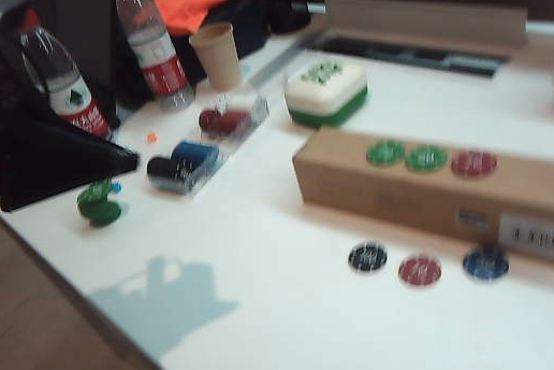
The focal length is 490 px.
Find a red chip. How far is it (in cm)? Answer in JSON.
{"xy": [419, 270], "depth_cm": 46.1}
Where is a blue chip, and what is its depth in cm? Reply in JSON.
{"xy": [486, 264], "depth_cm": 44.6}
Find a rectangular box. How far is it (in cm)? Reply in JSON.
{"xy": [539, 208], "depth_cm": 39.9}
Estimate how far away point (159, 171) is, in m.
0.646
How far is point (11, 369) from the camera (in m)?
1.526
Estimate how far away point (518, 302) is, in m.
0.412
